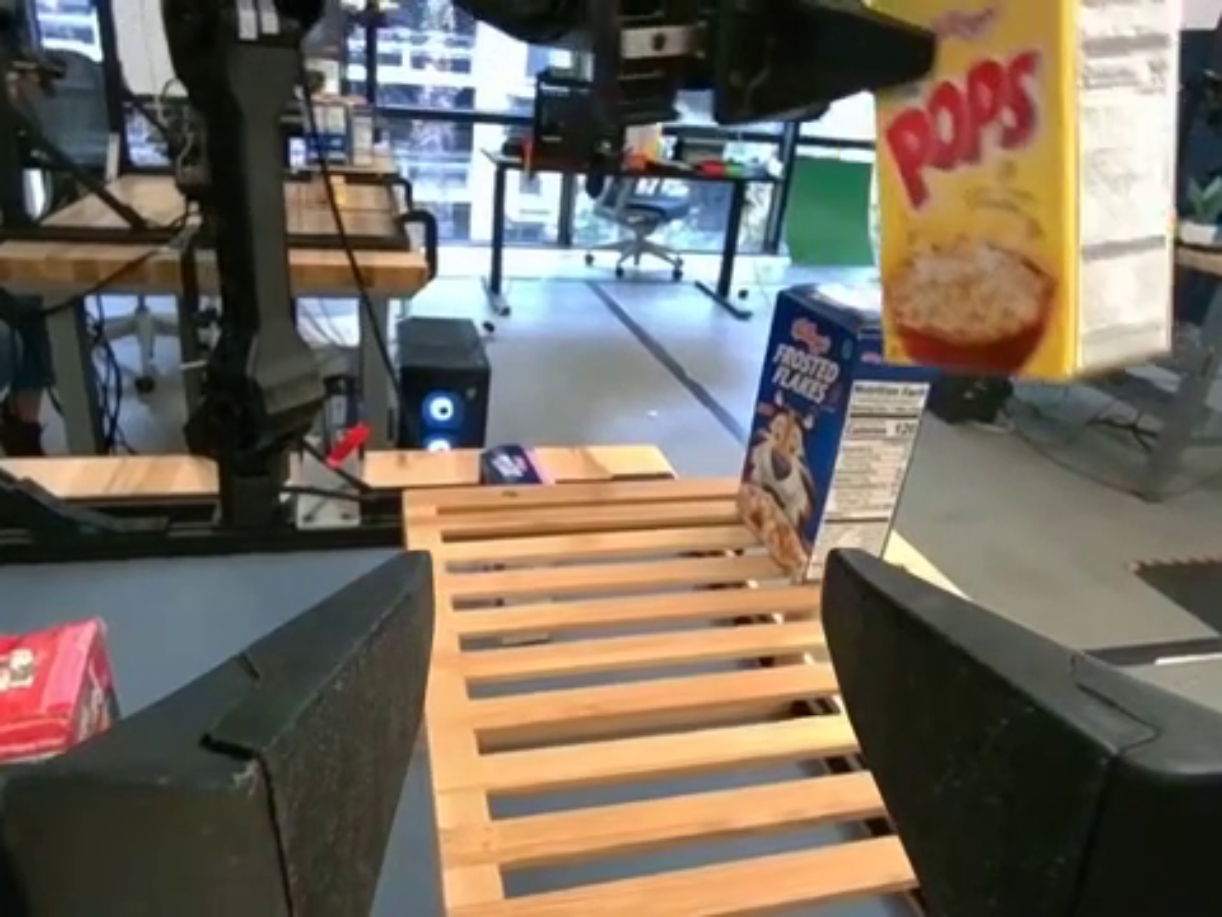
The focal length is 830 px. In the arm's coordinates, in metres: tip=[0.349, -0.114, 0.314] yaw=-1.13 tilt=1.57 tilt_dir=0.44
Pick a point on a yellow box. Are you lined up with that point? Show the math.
Yellow box: at (1022, 166)
Spot straight below the gripper: below the image
Error right in the image ≈ 0.105 m
Error up in the image ≈ 0.140 m
Image right, in the arm's axes = (cos(yaw), sin(yaw)) = (cos(-1.13), sin(-1.13)) = (0.427, -0.904)
Image up, in the arm's axes = (-sin(yaw), cos(yaw)) = (0.904, 0.427)
Move = error right × image right + error up × image up = 0.105 × (0.427, -0.904) + 0.140 × (0.904, 0.427) = (0.171, -0.035) m
New position = tip + move = (0.349, -0.114) + (0.171, -0.035) = (0.520, -0.149) m
Distance to move = √(0.171² + (-0.035)²) = 0.175 m
Lined up (within 0.02 m)? 0.175 ≥ 0.02, so no
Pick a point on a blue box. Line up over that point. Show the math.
Blue box: at (831, 459)
Spot straight below the gripper: below the image
Error right in the image ≈ 0.108 m
Error up in the image ≈ 0.241 m
Image right, in the arm's axes = (cos(yaw), sin(yaw)) = (cos(-1.13), sin(-1.13)) = (0.427, -0.904)
Image up, in the arm's axes = (-sin(yaw), cos(yaw)) = (0.904, 0.427)
Move = error right × image right + error up × image up = 0.108 × (0.427, -0.904) + 0.241 × (0.904, 0.427) = (0.264, 0.005) m
New position = tip + move = (0.349, -0.114) + (0.264, 0.005) = (0.613, -0.109) m
Distance to move = √(0.264² + 0.005²) = 0.264 m
Lined up before moving (within 0.02 m)? 0.264 ≥ 0.02, so no
